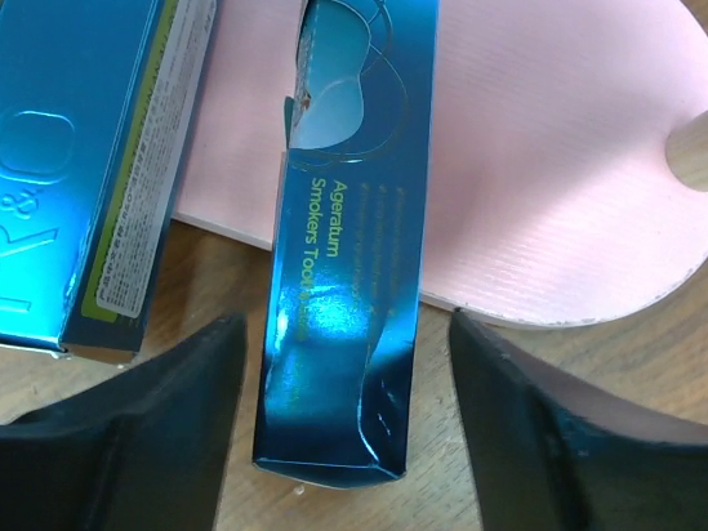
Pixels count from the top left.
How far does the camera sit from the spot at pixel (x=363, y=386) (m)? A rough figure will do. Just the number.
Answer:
0.13
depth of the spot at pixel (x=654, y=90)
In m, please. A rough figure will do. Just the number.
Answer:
0.21
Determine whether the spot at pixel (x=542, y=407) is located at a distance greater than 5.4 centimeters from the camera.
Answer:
yes
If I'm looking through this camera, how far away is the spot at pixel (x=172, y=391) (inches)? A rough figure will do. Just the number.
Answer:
4
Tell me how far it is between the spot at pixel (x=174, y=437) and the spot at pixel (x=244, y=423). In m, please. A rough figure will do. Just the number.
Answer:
0.11
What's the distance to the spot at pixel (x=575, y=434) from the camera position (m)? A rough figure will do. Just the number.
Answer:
0.07
